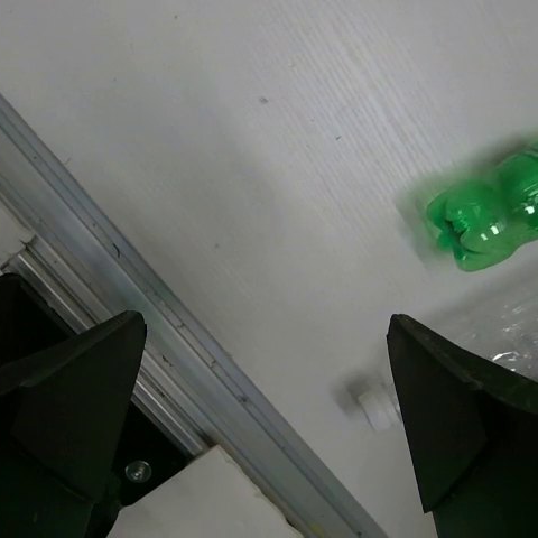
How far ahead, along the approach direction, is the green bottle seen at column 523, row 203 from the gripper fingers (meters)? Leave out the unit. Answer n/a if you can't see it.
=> 0.13
